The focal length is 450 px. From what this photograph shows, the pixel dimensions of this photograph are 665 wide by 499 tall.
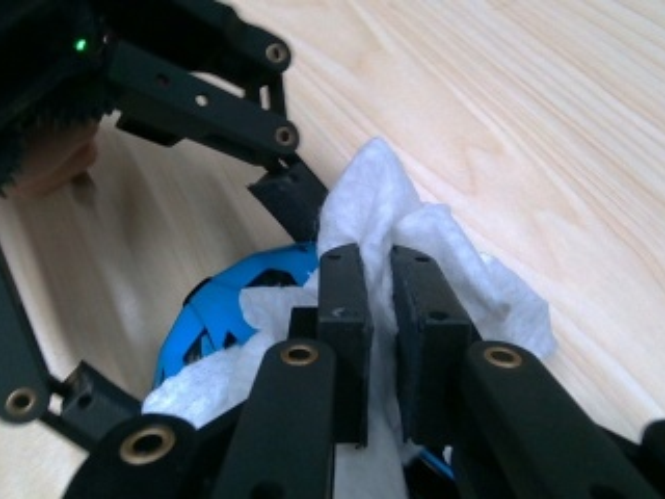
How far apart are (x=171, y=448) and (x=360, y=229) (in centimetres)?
5.3

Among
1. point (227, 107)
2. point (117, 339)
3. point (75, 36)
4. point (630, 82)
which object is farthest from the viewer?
point (630, 82)

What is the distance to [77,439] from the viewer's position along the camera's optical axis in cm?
9.7

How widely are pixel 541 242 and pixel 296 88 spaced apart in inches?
4.73

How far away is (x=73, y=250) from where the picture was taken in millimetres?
164

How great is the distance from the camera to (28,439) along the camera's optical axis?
0.436 ft

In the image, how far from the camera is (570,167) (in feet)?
0.566

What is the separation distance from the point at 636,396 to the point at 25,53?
17.5 cm

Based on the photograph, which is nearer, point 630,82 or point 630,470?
point 630,470

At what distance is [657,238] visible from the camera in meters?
0.156

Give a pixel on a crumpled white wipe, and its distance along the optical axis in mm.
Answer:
[377, 196], 94 mm

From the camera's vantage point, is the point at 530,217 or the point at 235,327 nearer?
the point at 235,327

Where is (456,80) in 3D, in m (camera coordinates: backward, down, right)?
(-0.198, -0.074, 0.054)

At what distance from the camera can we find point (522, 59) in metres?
0.202

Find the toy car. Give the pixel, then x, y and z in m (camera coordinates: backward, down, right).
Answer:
(208, 306), at (-0.128, 0.016, -0.035)

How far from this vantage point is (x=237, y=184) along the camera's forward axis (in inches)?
6.91

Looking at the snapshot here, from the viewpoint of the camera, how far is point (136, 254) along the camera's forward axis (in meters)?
0.162

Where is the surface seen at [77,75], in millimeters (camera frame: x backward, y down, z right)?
(-95, -37, -55)

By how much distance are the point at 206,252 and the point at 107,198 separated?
1.97 inches
